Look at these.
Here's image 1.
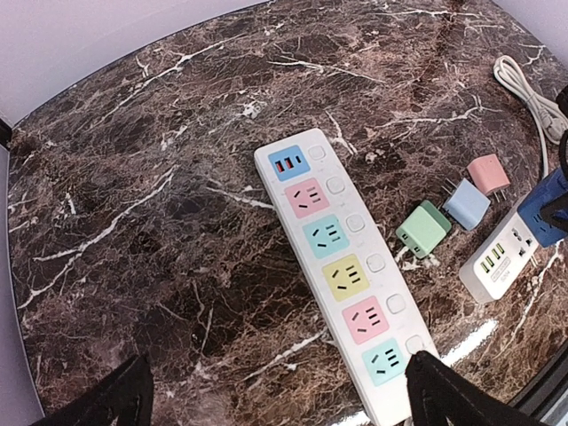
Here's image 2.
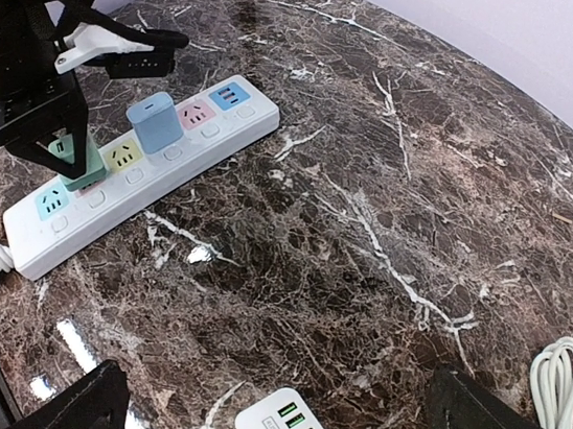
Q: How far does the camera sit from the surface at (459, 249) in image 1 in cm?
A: About 29.1 cm from the camera.
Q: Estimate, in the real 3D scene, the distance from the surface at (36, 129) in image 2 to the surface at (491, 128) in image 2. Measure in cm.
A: approx 46.5 cm
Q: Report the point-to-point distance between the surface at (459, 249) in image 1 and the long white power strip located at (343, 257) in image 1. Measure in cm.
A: Roughly 14.3 cm.
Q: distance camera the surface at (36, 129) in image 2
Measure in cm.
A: The depth is 18.8 cm.
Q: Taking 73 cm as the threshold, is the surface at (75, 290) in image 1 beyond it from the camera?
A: no
